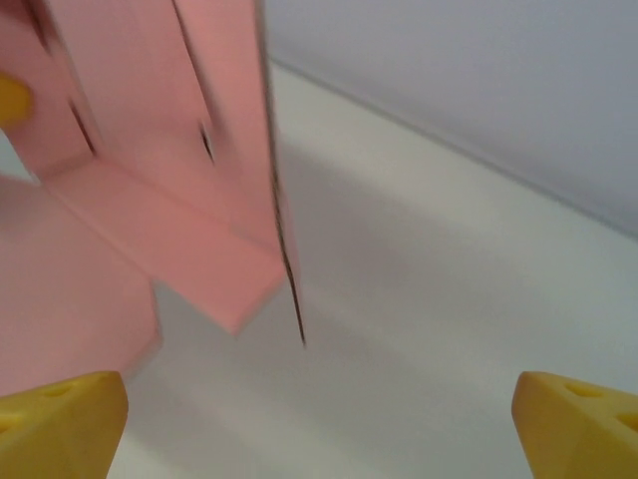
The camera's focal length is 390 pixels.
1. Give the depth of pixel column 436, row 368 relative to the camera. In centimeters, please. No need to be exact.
approx. 33 cm
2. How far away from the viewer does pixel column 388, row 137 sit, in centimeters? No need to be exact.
approx. 52 cm
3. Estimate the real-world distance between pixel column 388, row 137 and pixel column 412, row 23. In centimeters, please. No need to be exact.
approx. 14 cm
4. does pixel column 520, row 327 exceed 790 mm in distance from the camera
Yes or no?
no
